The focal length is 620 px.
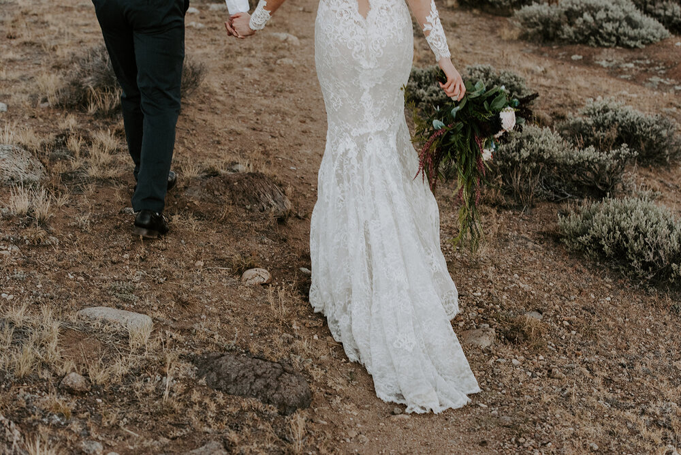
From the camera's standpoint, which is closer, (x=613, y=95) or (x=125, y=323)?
(x=125, y=323)

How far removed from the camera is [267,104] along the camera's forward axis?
6906 mm

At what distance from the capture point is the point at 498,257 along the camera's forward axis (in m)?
4.68

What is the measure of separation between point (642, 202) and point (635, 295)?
101 cm

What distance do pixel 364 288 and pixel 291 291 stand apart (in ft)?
2.28

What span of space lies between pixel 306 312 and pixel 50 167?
2465 millimetres

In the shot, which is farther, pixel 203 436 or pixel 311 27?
pixel 311 27

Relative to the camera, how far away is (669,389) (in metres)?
3.43

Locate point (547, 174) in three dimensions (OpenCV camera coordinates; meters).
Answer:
(1.93, -0.50, 5.78)

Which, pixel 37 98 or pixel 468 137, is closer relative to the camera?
pixel 468 137

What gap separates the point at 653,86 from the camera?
8.31 m

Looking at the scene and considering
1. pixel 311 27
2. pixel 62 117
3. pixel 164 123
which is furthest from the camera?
pixel 311 27

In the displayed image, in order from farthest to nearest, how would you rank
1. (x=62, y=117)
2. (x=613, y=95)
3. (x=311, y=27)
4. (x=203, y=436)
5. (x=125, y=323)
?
(x=311, y=27)
(x=613, y=95)
(x=62, y=117)
(x=125, y=323)
(x=203, y=436)

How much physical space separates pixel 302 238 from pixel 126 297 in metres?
1.49

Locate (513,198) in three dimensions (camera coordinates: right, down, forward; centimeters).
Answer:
(157, -26, 561)

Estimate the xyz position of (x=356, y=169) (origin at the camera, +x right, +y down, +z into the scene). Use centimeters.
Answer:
(8, -31, 329)

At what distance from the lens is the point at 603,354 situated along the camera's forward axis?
12.2 feet

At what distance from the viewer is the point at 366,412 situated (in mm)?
3029

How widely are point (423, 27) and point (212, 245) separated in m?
1.99

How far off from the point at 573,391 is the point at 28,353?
270 cm

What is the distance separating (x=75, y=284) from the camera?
11.3 ft

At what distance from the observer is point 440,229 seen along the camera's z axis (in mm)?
5035

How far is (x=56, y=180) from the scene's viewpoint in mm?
4480
